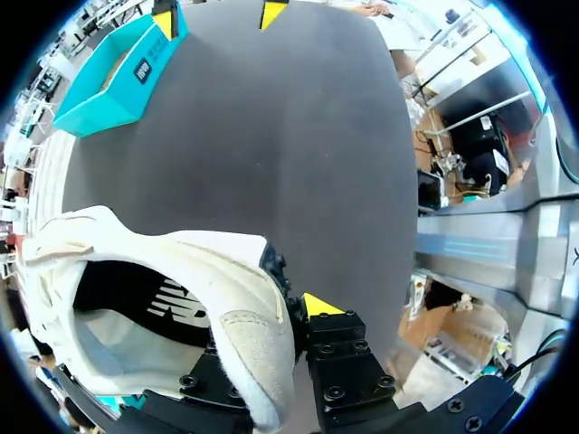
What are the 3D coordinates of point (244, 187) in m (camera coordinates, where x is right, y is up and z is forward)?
(-0.074, 0.058, 0.320)

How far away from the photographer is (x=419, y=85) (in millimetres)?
1127

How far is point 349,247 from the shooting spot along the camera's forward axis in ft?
1.119

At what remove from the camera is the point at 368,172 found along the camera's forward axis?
1.142 feet

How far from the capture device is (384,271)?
1.147ft

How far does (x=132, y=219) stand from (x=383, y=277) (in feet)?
1.726

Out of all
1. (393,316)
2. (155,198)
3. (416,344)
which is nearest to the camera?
(155,198)

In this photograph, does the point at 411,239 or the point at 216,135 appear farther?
the point at 411,239

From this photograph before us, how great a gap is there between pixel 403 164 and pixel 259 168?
0.315m

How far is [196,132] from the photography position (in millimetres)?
310

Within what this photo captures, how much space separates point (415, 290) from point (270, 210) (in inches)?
34.38

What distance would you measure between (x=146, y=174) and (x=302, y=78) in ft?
1.272

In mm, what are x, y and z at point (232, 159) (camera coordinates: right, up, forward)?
(-99, 110, 318)

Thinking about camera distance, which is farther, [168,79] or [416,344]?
[416,344]

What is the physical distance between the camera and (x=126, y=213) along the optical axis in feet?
0.951

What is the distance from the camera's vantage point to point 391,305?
0.352m

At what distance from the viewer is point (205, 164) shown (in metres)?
0.312

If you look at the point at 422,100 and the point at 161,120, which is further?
the point at 422,100

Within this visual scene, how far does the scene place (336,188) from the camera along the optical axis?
0.339 metres

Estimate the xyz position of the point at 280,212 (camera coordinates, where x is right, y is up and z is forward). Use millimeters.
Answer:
(-12, 16, 327)

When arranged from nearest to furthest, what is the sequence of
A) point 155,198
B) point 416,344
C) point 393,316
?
1. point 155,198
2. point 393,316
3. point 416,344

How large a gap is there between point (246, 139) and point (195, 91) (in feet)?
0.596

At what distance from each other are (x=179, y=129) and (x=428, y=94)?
2060 mm
